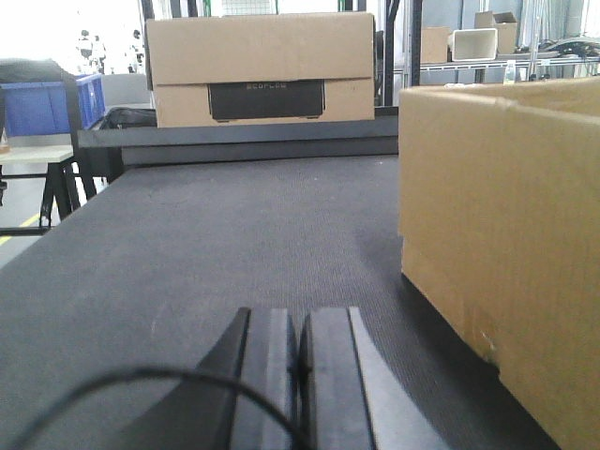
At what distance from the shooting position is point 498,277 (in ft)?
1.009

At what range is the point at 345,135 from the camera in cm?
105.2

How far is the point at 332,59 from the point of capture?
1.028 metres

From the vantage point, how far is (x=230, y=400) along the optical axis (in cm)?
7.2

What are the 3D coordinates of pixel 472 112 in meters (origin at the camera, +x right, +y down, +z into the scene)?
(0.124, -0.062, 0.316)

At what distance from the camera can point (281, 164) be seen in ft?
3.304

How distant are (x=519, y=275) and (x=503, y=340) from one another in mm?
57

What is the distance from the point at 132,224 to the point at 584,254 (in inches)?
23.95

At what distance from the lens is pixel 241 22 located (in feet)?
3.236

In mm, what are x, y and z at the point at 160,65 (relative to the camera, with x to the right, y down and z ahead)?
(-278, -301, 1012)

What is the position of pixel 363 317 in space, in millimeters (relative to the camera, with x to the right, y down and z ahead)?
(67, 102, 420)

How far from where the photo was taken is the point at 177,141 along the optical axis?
1045 millimetres

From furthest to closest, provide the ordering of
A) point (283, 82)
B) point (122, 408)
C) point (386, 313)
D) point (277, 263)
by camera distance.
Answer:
point (283, 82), point (277, 263), point (386, 313), point (122, 408)

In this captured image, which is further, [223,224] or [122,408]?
[223,224]

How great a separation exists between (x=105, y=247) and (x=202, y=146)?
18.77 inches

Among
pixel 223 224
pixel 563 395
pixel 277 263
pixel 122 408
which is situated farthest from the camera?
pixel 223 224

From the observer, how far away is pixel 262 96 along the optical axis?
3.430 feet

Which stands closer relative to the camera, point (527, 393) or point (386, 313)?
point (527, 393)

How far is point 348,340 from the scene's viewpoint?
0.091 meters

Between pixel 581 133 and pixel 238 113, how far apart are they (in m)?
0.887

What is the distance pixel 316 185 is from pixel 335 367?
76.9 cm

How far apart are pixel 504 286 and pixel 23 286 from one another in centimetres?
48.7

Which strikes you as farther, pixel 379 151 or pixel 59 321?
pixel 379 151
